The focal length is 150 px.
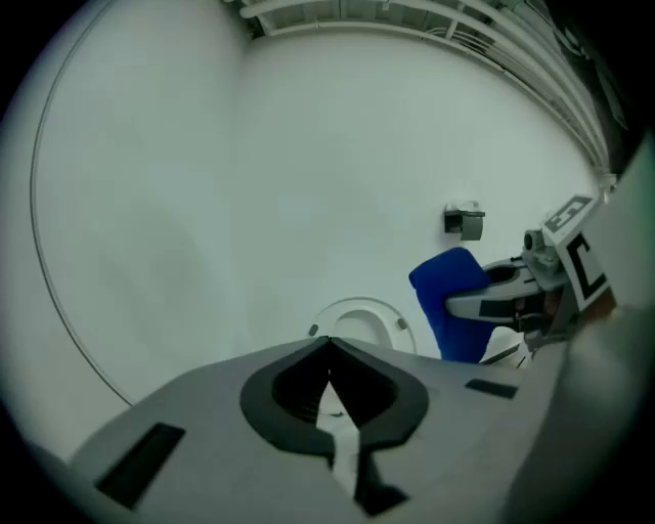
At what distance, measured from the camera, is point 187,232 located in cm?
43.1

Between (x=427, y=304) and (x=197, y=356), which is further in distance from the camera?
(x=197, y=356)

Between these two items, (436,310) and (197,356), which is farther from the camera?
(197,356)

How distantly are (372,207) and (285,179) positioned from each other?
416 millimetres

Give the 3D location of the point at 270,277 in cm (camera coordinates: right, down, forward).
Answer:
(-27.1, 7.7, 70.9)

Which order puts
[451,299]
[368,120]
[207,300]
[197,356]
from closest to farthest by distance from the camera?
[451,299], [197,356], [207,300], [368,120]

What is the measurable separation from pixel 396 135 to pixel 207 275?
1.067 meters

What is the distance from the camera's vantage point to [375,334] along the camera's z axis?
0.436 meters

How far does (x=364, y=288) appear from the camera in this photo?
27.07 inches

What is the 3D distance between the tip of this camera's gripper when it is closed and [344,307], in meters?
0.335

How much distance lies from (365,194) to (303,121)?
1.637 feet

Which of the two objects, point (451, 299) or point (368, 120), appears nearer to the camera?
point (451, 299)

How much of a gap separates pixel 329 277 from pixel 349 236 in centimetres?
20.4

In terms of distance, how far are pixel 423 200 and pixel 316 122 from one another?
0.638 meters

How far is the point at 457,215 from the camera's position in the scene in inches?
21.26

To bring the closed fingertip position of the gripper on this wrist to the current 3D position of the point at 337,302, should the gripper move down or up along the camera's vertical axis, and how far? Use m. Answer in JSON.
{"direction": "down", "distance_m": 0.064}

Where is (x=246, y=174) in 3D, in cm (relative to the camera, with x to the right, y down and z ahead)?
(-40.4, -43.4, 65.6)

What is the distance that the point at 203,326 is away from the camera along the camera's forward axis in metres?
0.470

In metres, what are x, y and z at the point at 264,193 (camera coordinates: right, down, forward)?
(-0.297, -0.321, 0.665)

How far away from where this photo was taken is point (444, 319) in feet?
0.481

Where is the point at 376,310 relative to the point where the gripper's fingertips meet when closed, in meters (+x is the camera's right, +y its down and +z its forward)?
(0.133, 0.089, 0.316)

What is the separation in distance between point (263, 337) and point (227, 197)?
2.467ft

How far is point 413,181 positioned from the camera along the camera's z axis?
0.617 metres

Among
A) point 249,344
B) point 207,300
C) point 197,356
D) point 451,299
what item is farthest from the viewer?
point 249,344

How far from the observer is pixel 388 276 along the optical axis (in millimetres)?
675

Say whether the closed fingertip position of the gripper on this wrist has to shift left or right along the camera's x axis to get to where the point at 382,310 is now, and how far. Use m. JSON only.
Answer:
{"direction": "right", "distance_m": 0.151}

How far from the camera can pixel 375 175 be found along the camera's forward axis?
0.627 meters
